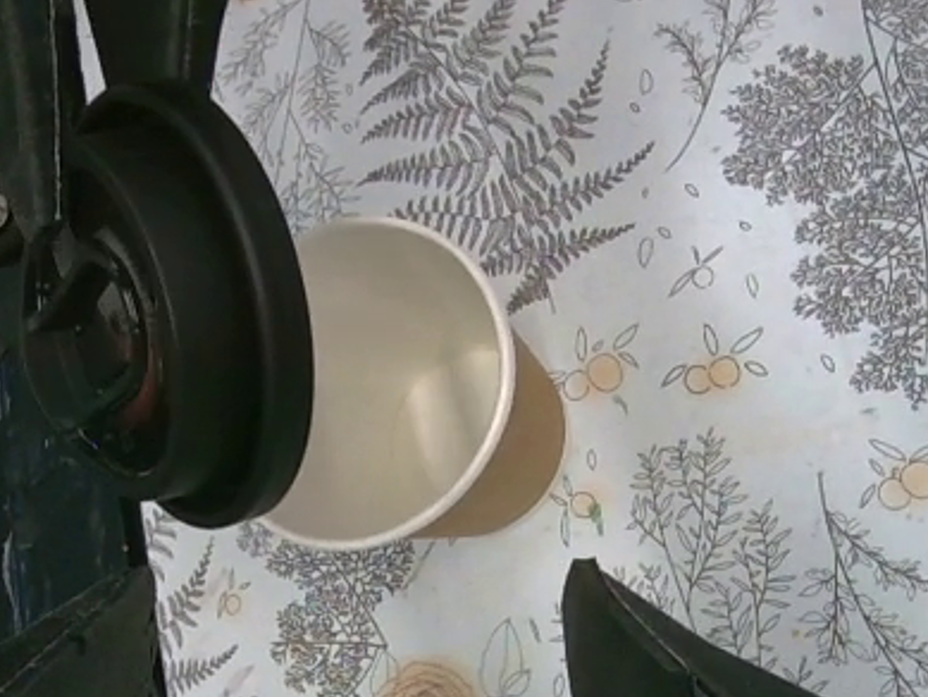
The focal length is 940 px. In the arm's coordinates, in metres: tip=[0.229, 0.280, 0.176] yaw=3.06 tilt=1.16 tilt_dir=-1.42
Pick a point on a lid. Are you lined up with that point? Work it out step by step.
Lid: at (177, 304)
Spot straight below the gripper: (614, 634)
Offset right in the image ≈ -0.024 m
Offset up in the image ≈ 0.046 m
Image right, in the arm's axes = (cos(yaw), sin(yaw)) = (cos(3.06), sin(3.06)) = (-0.997, 0.082)
Image up, in the arm's axes = (-sin(yaw), cos(yaw)) = (-0.082, -0.997)
Move = offset right × image right + offset up × image up = -0.024 × (-0.997, 0.082) + 0.046 × (-0.082, -0.997) = (0.020, -0.048) m
Goal = tip + move = (0.229, 0.280) + (0.020, -0.048) = (0.249, 0.232) m
Length of the move = √(0.020² + (-0.048)²) = 0.052 m
Lined up (within 0.02 m)? 0.052 ≥ 0.02, so no
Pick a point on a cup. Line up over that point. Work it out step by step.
Cup: at (404, 411)
Spot straight below the gripper: (614, 634)
Offset right in the image ≈ -0.068 m
Offset up in the image ≈ 0.079 m
Image right, in the arm's axes = (cos(yaw), sin(yaw)) = (cos(3.06), sin(3.06)) = (-0.997, 0.082)
Image up, in the arm's axes = (-sin(yaw), cos(yaw)) = (-0.082, -0.997)
Move = offset right × image right + offset up × image up = -0.068 × (-0.997, 0.082) + 0.079 × (-0.082, -0.997) = (0.061, -0.084) m
Goal = tip + move = (0.229, 0.280) + (0.061, -0.084) = (0.290, 0.196) m
Length of the move = √(0.061² + (-0.084)²) = 0.104 m
Lined up to begin with (within 0.02 m)? 0.104 ≥ 0.02, so no
